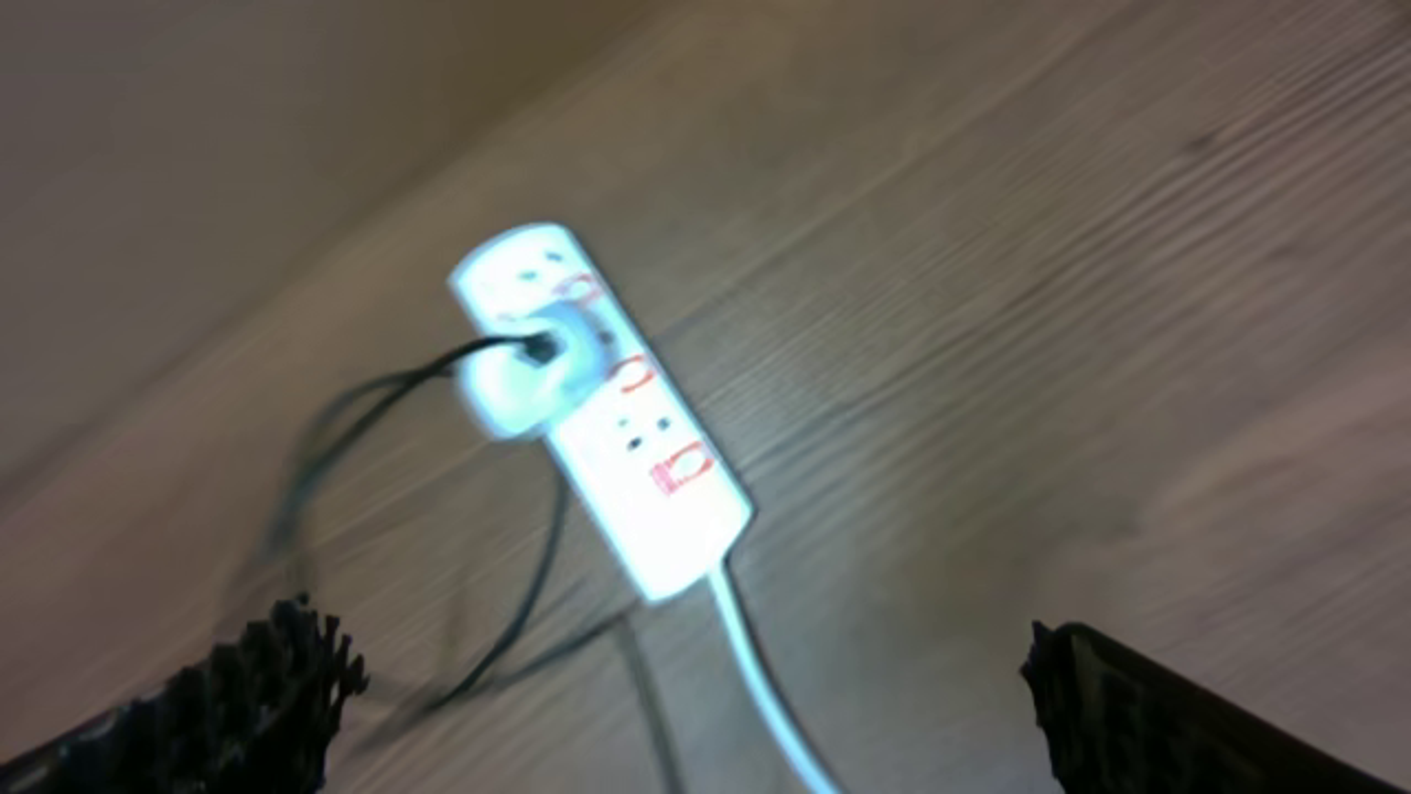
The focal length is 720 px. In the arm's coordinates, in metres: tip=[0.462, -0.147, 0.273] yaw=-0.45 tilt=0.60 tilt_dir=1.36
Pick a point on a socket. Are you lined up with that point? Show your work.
Socket: at (633, 451)
Spot straight below the gripper: (788, 542)
Error right in the picture ≈ -0.076 m
Error up in the picture ≈ 0.045 m
Picture right, in the arm's axes = (cos(yaw), sin(yaw)) = (cos(-0.45), sin(-0.45)) = (0.900, -0.435)
Picture up, in the arm's axes = (-sin(yaw), cos(yaw)) = (0.435, 0.900)
Move = error right * picture right + error up * picture up = -0.076 * (0.900, -0.435) + 0.045 * (0.435, 0.900) = (-0.049, 0.074) m
Goal = tip + move = (0.462, -0.147) + (-0.049, 0.074) = (0.413, -0.073) m
Distance to move = sqrt((-0.049)^2 + 0.074^2) = 0.089 m
Lined up (within 0.02 m)? 0.089 >= 0.02, so no
